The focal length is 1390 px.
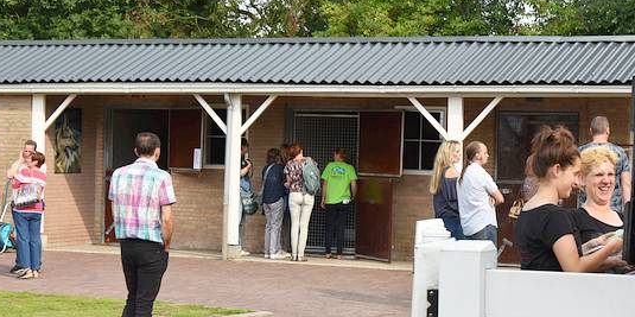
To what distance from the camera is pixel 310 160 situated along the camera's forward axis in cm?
1977

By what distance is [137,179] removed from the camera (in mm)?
9813

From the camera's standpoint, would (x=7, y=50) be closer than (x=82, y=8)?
Yes

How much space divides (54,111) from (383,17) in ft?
54.8

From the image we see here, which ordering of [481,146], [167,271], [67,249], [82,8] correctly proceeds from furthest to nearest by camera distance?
[82,8] → [67,249] → [167,271] → [481,146]

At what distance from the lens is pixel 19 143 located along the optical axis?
70.4 ft

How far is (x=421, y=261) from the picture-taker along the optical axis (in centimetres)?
523

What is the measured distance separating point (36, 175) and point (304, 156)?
5896mm

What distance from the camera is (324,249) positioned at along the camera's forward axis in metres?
21.1

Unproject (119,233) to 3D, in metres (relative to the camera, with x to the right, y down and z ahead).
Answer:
(-1.40, 0.53, 9.83)

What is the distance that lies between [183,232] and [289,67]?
3.75 m

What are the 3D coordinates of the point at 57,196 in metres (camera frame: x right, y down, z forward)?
(-4.12, 0.60, 22.01)

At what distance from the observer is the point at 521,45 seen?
19.5 metres

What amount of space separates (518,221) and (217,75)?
13.9 meters

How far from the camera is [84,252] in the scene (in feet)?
69.1

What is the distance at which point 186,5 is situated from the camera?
38022 mm

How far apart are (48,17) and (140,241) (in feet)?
82.6

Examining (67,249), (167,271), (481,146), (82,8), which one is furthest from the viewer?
(82,8)

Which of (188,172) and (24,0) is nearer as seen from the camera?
(188,172)

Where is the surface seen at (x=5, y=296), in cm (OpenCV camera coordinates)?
(-323, 143, 1438)

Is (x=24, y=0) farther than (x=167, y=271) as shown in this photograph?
Yes

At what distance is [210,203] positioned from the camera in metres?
22.0

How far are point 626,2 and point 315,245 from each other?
17.2 m
